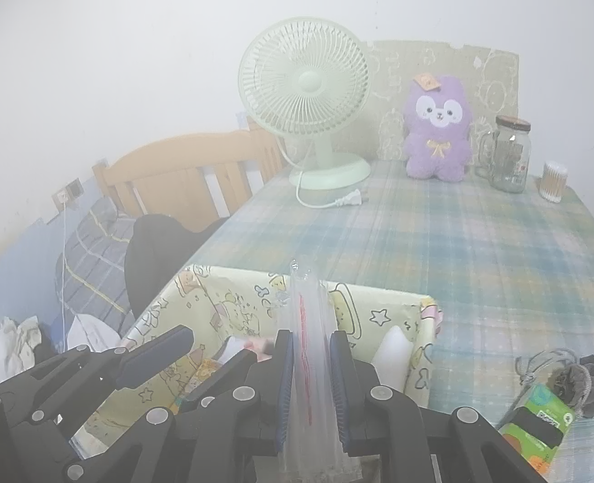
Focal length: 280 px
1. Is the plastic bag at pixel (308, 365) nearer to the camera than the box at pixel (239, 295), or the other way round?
the plastic bag
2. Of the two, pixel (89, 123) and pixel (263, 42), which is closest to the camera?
pixel (263, 42)
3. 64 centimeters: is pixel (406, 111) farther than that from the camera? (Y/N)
N
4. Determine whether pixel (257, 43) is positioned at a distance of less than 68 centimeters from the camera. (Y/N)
Y
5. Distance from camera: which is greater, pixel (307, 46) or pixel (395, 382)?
pixel (307, 46)
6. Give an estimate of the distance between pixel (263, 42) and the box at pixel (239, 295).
about 38 centimeters
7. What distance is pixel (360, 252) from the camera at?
about 36 centimeters
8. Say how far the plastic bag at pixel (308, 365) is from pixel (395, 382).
about 5 centimeters
